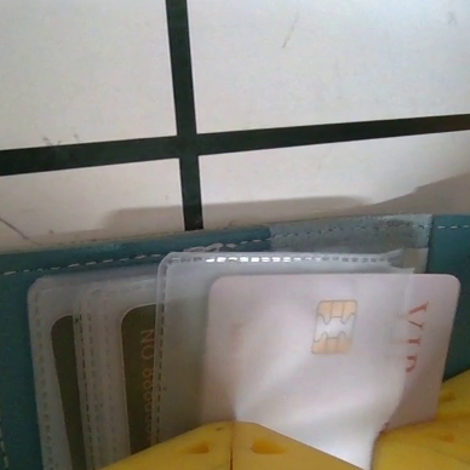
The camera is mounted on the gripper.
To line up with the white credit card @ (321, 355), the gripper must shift right.
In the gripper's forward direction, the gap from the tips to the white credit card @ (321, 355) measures 1.0 cm.
